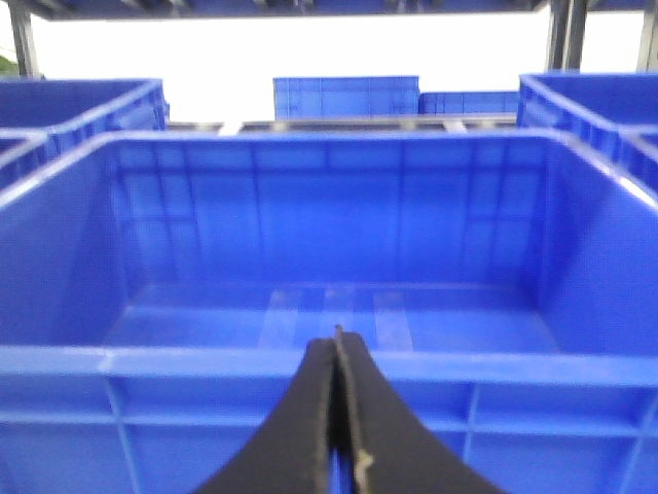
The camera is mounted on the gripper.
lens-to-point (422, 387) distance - 19.1 centimetres.
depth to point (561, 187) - 43.3 centimetres.
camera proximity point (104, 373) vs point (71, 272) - Point (104, 373).
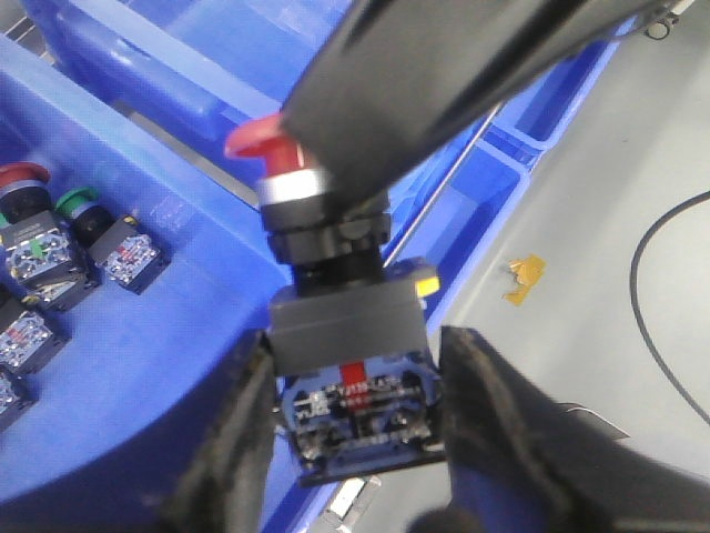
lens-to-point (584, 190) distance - 134.1 centimetres.
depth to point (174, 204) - 27.0 centimetres.
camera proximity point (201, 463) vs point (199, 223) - Point (201, 463).
